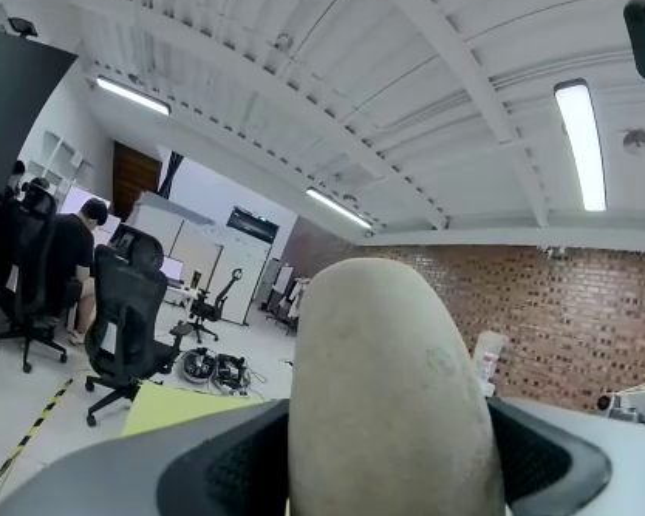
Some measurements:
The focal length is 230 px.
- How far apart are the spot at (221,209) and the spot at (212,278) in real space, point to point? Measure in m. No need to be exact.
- About 2.4 m
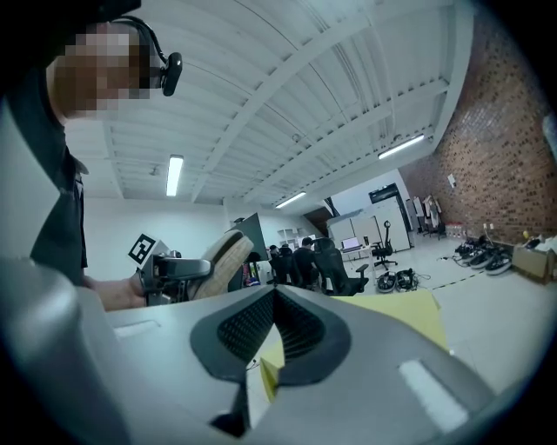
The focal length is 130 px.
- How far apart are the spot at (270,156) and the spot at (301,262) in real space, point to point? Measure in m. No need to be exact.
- About 2.2 m
